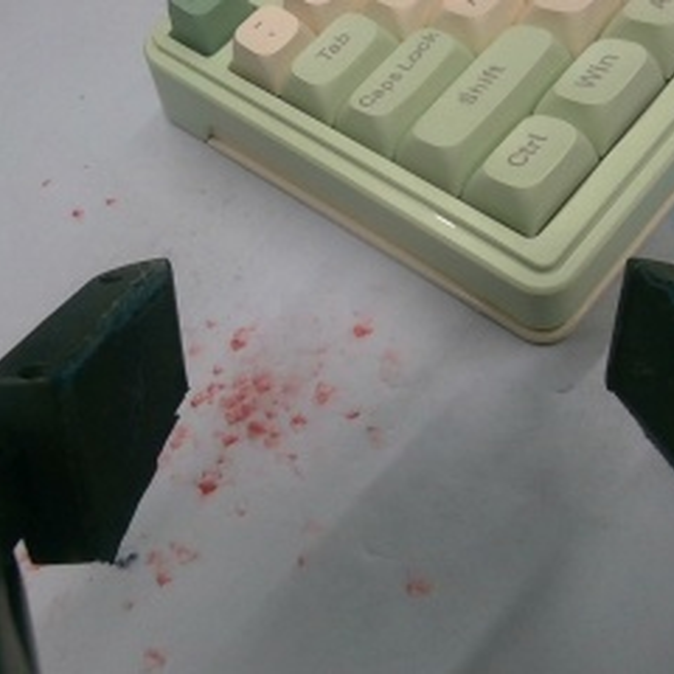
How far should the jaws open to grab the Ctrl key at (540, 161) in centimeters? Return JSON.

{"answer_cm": 2.2}

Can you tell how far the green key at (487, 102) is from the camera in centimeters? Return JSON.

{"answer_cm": 12.6}

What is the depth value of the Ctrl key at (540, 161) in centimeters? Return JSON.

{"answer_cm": 11.7}

